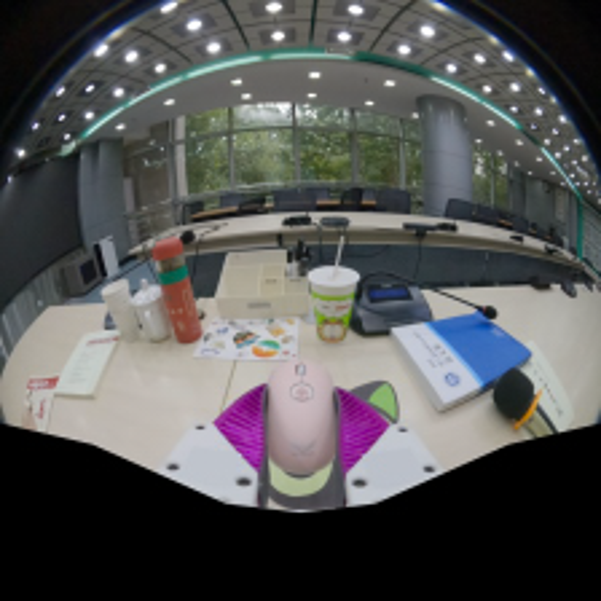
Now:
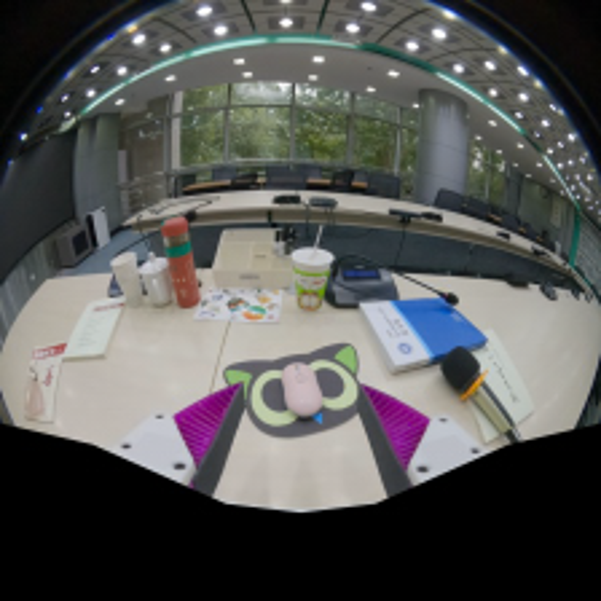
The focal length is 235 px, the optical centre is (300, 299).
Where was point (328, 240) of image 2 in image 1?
[345, 259]
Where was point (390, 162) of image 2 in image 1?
[395, 178]
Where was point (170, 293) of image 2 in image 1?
[167, 327]
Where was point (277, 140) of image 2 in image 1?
[282, 165]
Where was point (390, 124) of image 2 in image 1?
[391, 138]
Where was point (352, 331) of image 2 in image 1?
[387, 364]
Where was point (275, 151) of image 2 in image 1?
[280, 176]
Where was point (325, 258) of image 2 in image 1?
[350, 278]
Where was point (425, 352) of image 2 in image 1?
[474, 381]
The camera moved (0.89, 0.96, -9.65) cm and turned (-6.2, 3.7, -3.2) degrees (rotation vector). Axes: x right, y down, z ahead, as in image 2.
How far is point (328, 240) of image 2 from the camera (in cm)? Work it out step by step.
Match in image 1: (345, 259)
Lens distortion: small
Without the rotation = (345, 259) rotated by (6.2, -3.7, 3.2) degrees = (333, 235)
Parallax in x = 333 - 328 = 5 px, too small to triangulate
Depth by eye ≈ 192.4 cm
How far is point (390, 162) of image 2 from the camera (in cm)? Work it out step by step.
Match in image 1: (395, 178)
Lens distortion: too large to triangulate
Depth by eye ≈ 463.0 cm
